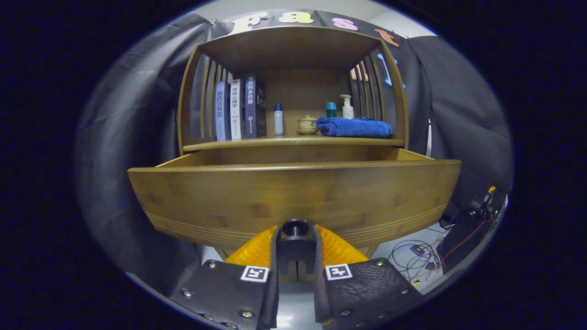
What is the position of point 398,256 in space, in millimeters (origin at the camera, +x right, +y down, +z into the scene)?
(597, 570, 575)

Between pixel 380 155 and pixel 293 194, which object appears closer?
pixel 293 194

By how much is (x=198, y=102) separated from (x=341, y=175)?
0.856m

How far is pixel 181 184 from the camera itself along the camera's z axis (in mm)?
142

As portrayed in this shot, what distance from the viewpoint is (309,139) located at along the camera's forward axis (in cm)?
29.3

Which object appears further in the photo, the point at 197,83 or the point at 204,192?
the point at 197,83

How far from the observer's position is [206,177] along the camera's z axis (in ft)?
0.459

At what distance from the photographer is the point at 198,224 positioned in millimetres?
161

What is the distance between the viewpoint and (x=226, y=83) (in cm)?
39.7

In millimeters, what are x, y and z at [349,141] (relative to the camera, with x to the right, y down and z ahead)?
(111, -70, 296)

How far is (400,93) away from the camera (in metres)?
0.254

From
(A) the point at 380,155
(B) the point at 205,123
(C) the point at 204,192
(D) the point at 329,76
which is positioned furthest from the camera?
(D) the point at 329,76

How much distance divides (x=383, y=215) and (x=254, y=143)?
270 millimetres

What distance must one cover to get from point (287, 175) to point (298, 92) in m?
0.588

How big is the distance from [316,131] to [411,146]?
26.55 inches

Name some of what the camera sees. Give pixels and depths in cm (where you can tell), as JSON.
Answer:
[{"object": "blue towel", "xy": [354, 127], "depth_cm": 32.2}, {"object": "pale floor", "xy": [412, 243]}, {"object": "dark knob", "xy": [295, 228]}, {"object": "countertop", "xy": [293, 142]}]

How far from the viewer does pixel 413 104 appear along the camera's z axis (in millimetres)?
631

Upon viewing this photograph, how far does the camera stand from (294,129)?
0.618m
